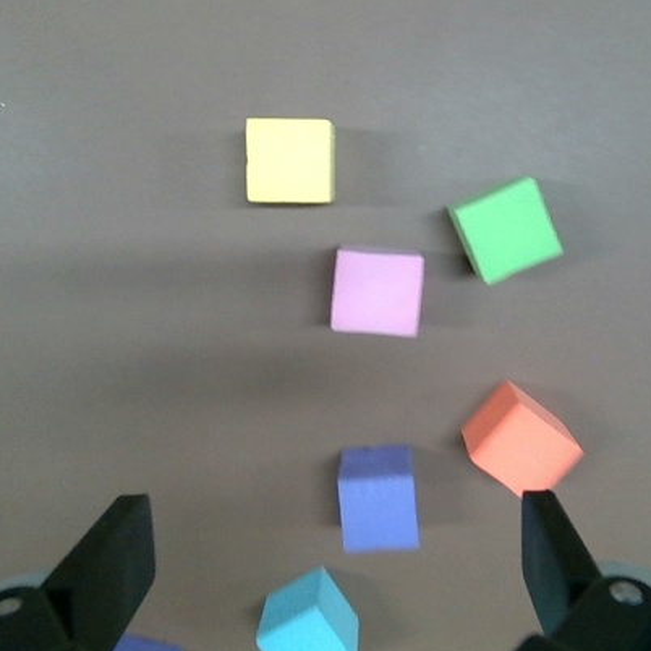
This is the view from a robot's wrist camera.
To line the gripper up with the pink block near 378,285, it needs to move 1.3cm right.
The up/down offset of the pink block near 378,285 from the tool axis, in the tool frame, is 1.5cm up.
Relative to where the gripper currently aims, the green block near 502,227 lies 10.2cm right and 5.8cm up.
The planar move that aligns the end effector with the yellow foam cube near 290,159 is 4.8cm left and 10.5cm up.
